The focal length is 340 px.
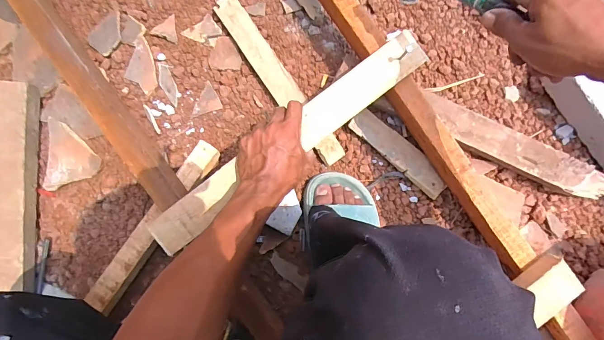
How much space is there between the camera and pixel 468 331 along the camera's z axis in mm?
126

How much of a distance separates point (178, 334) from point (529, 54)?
385mm

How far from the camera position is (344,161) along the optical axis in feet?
2.028

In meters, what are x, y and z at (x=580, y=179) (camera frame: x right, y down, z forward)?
(0.464, 0.015, 0.569)

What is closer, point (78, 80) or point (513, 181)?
point (78, 80)

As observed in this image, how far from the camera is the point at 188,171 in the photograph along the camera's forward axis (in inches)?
22.58

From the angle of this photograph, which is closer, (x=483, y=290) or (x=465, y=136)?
(x=483, y=290)

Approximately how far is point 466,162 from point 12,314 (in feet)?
1.939

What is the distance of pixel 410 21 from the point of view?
624mm

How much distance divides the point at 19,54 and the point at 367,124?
620 mm

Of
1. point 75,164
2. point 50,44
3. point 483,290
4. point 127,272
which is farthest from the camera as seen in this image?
point 75,164

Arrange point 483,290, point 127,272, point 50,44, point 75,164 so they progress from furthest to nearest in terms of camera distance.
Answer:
point 75,164 > point 127,272 > point 50,44 > point 483,290

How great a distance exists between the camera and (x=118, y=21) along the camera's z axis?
0.600 m

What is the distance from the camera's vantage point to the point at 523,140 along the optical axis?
0.574 m

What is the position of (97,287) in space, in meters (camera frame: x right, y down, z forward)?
(-0.318, 0.184, 0.532)

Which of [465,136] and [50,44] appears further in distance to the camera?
[465,136]

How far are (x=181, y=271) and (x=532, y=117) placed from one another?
0.651 m

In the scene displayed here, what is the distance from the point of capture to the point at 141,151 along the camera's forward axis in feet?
1.638

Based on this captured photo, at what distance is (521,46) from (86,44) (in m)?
0.651

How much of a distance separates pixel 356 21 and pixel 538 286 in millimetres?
473

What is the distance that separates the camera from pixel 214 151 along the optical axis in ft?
1.921

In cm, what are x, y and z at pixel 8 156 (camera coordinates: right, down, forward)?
(-46.7, -2.2, 54.3)

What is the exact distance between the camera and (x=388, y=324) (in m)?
0.131
